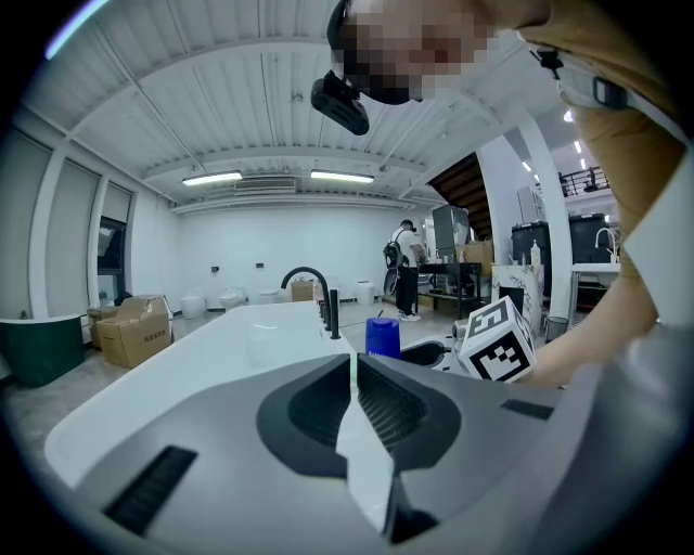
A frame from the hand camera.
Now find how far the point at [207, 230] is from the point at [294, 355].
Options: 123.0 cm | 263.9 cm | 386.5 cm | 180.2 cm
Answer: 386.5 cm
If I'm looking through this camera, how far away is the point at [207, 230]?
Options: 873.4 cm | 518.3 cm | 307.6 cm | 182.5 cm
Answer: 307.6 cm
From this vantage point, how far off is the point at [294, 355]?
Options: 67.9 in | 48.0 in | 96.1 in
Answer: 48.0 in
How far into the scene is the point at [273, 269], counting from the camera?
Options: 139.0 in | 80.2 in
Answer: 139.0 in
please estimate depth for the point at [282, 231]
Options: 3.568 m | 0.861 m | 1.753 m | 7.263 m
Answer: 3.568 m
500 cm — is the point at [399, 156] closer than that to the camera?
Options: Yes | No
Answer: Yes
